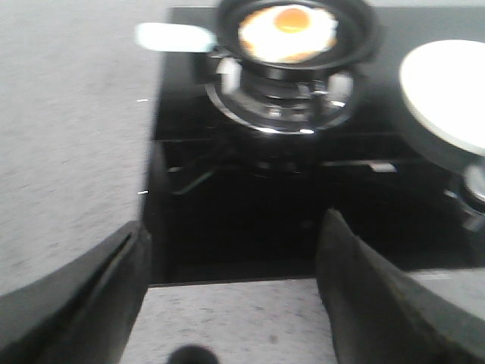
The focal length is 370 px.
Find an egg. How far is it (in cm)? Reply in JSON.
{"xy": [285, 33], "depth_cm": 37.6}
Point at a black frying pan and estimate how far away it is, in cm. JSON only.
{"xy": [358, 30], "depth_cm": 38.3}
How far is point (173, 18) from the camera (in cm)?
52.1
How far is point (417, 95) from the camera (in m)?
0.402
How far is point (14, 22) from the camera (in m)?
0.507
